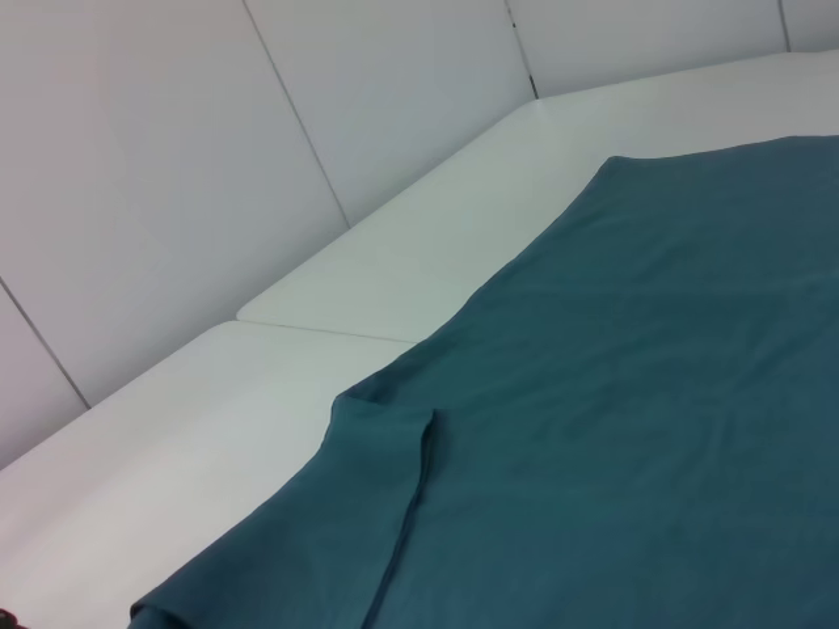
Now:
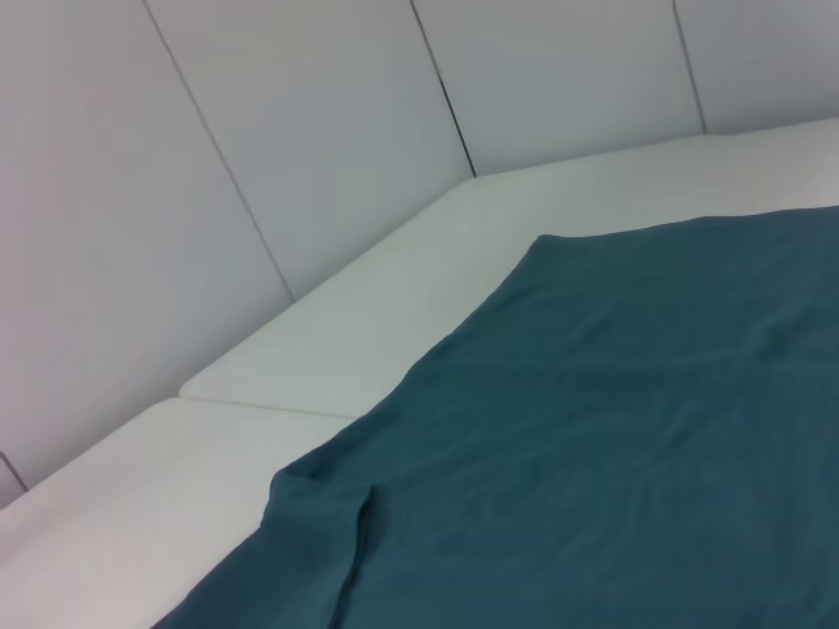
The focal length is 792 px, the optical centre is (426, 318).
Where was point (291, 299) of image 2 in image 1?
[347, 225]
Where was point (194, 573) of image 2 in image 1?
[257, 491]
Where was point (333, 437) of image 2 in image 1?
[394, 361]
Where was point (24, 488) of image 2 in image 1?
[86, 406]
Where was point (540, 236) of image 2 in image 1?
[610, 158]
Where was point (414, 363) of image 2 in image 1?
[476, 289]
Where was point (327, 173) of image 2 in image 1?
[383, 94]
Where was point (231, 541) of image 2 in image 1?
[293, 461]
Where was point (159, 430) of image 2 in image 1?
[218, 352]
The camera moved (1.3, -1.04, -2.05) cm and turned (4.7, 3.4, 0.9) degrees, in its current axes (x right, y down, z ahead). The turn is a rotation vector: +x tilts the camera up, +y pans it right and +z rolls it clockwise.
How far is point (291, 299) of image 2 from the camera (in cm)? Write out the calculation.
In image 1: (347, 225)
Lens distortion: small
Without the rotation = (347, 225) rotated by (-4.7, -3.4, -0.9) degrees = (299, 292)
Shift in x = 299 − 291 = 8 px, too small to triangulate
Estimated depth ≈ 107.8 cm
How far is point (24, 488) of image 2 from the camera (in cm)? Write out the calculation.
In image 1: (86, 406)
Lens distortion: small
Without the rotation = (86, 406) rotated by (-4.7, -3.4, -0.9) degrees = (26, 482)
Shift in y = 482 − 488 = -6 px, too small to triangulate
Estimated depth ≈ 85.3 cm
